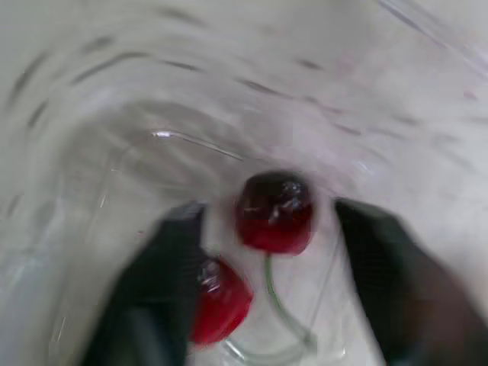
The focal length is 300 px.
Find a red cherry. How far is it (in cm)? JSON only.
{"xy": [275, 210], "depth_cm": 10.8}
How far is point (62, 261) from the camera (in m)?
0.097
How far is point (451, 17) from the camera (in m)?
0.138
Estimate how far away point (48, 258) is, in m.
0.095
